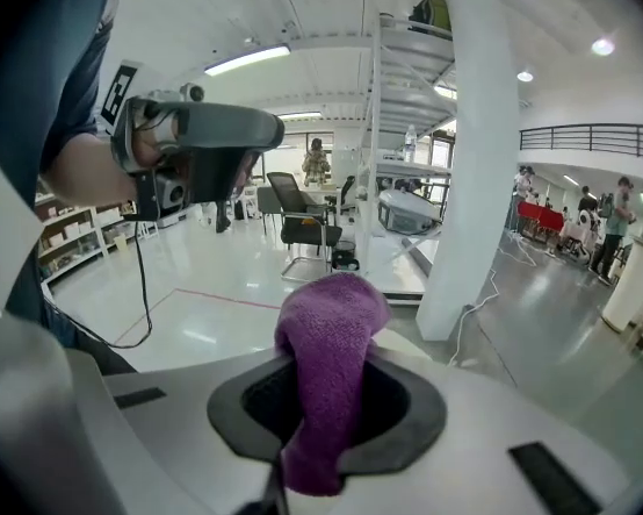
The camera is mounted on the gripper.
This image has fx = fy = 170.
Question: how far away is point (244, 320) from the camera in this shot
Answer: 1.20 metres

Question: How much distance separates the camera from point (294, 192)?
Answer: 1.64 metres

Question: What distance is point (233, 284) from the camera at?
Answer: 1.62 metres

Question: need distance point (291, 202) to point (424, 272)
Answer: 1.32 metres

